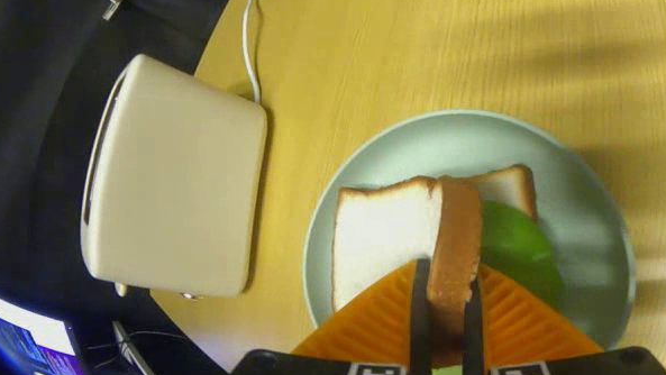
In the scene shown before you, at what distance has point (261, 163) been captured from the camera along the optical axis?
37.8 cm

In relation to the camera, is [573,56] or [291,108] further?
[291,108]

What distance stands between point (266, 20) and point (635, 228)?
547mm

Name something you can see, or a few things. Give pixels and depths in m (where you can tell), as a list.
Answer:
- white bread slice [398, 235]
- pale green plate [601, 212]: 0.144 m

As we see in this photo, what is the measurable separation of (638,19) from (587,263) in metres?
0.178

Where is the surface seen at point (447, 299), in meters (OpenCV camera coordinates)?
(0.036, 0.046, 0.119)

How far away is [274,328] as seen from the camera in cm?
35.1

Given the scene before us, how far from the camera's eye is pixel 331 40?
0.368 m

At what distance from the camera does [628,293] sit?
0.409 ft

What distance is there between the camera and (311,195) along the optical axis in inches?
13.25

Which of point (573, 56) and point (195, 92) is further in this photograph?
point (195, 92)

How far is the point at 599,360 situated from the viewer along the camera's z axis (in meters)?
0.061

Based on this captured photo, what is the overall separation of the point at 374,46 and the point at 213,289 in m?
0.313

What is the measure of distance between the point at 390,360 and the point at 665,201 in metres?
0.165

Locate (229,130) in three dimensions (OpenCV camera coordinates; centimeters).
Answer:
(-10.2, -5.7, 34.4)

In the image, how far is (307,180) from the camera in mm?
344

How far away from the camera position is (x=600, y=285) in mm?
144

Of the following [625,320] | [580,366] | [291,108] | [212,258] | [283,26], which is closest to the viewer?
[580,366]
